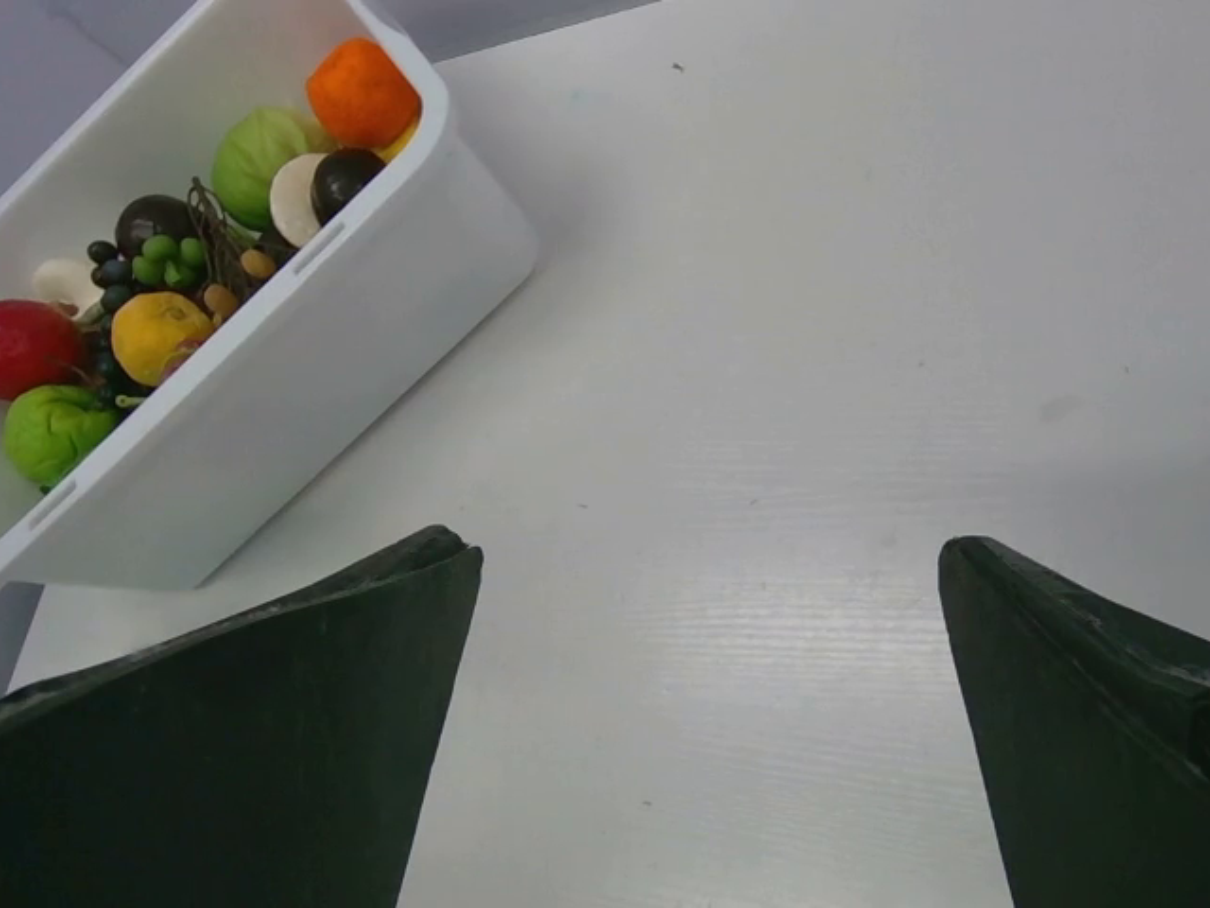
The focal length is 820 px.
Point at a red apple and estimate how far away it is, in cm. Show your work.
Pixel: (14, 339)
Endpoints: (5, 302), (28, 390)
Size in pixels = √((28 - 5)² + (390 - 302)²) = 91 px
Real size ≈ 6.4 cm
Depth = focal length × real size / size in pixels = 820 × 6.4 / 91 = 57.7 cm
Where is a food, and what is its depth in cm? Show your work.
Pixel: (275, 133)
Endpoints: (225, 208), (299, 114)
Size in pixels = √((299 - 225)² + (208 - 114)²) = 120 px
Real size ≈ 8.8 cm
Depth = focal length × real size / size in pixels = 820 × 8.8 / 120 = 60.1 cm
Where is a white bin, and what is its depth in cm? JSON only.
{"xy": [420, 256], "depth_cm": 48.4}
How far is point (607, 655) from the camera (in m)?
0.454
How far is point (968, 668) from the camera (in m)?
0.134
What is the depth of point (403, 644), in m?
0.118
